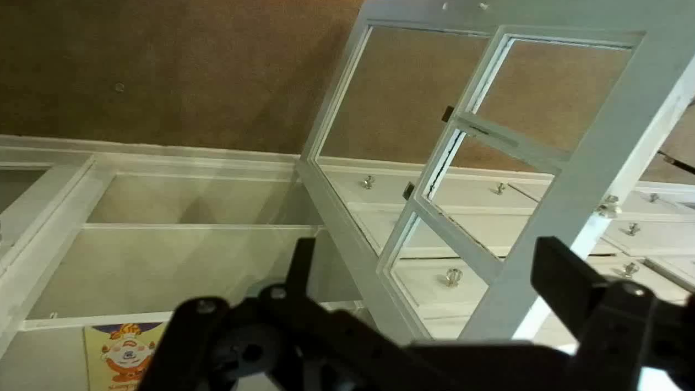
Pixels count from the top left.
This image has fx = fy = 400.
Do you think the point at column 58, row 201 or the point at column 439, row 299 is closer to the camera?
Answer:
The point at column 439, row 299.
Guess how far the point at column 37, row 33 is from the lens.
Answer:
0.903 m.
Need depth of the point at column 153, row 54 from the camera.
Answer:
0.979 m.
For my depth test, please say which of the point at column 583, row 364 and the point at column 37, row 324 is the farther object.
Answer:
The point at column 37, row 324.
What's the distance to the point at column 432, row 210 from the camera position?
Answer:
0.553 m.
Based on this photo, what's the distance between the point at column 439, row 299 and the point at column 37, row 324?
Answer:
0.539 m.
